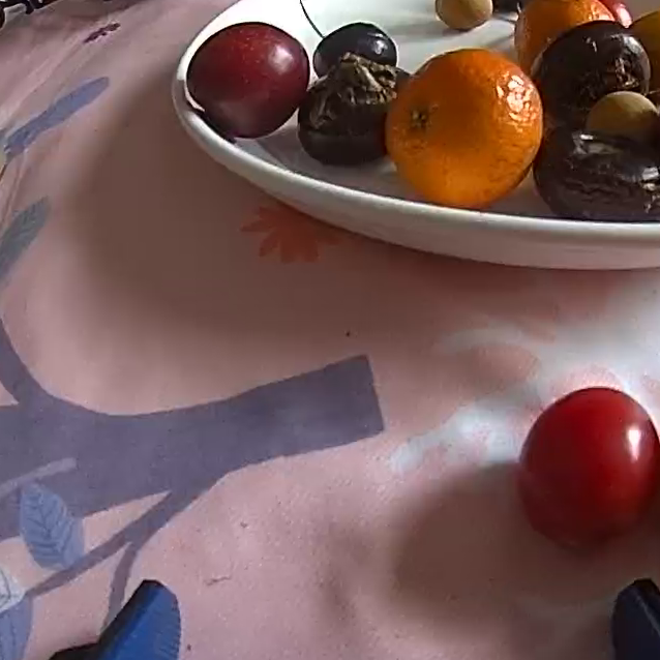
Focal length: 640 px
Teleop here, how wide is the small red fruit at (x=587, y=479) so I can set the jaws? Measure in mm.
26 mm or so.

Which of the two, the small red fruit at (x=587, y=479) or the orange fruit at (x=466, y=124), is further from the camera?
The orange fruit sits farther back.

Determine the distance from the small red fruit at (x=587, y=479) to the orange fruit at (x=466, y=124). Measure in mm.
Roughly 93 mm.

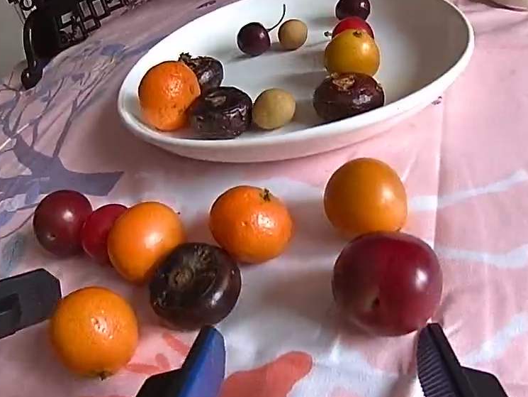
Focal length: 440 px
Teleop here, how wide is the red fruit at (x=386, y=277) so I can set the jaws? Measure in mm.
40 mm or so.

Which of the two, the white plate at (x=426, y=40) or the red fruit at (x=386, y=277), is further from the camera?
The white plate sits farther back.

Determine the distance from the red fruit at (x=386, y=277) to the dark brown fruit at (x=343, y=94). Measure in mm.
Roughly 129 mm.

